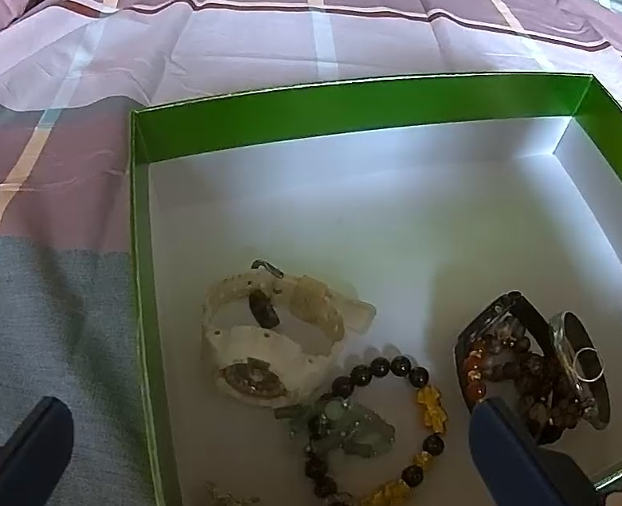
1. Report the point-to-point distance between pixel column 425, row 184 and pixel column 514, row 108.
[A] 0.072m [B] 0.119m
A
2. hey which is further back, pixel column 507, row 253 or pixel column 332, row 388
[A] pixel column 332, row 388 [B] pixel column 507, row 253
B
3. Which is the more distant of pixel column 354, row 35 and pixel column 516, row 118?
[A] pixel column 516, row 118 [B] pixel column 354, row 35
B
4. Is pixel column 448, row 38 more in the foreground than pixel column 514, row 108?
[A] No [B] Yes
A
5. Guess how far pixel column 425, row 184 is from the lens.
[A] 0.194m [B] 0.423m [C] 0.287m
C
